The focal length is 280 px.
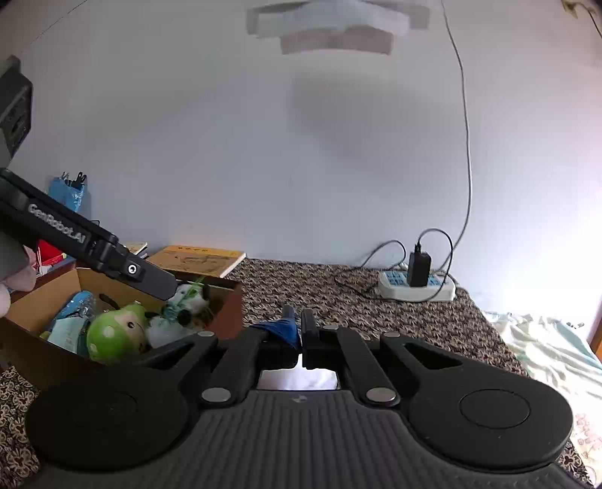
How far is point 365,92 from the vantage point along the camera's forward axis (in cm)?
64.3

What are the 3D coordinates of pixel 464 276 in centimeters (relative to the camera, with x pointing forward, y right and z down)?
(72.7, 48.9, 9.6)

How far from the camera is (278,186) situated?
2.429 feet

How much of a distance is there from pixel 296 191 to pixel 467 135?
1.652 ft

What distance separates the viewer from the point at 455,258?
0.720m

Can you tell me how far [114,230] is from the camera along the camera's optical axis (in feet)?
2.788

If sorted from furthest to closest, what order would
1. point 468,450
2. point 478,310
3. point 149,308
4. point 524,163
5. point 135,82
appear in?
point 135,82 → point 524,163 → point 478,310 → point 149,308 → point 468,450

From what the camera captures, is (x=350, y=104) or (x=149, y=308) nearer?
(x=149, y=308)

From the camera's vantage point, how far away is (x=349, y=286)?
628 millimetres

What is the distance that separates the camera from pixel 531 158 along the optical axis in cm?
60.5

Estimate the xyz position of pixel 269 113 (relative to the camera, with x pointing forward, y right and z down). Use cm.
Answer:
(69.2, -8.2, -35.3)

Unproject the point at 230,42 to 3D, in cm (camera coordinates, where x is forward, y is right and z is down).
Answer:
(64.4, -20.5, -59.2)

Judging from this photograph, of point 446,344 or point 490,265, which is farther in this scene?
point 490,265

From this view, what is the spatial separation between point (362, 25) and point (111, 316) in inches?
23.24

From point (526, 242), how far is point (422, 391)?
0.926 m

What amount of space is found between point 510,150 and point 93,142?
4.580 ft

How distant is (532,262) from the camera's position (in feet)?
2.231

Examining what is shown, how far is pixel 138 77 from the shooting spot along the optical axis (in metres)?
0.698

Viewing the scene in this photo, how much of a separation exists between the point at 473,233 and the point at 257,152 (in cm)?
65.1

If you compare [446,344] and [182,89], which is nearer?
[446,344]

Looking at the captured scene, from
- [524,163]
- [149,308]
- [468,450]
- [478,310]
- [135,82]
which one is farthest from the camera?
[135,82]

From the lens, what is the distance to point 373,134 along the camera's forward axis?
67.2cm

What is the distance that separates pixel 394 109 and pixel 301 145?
268 millimetres
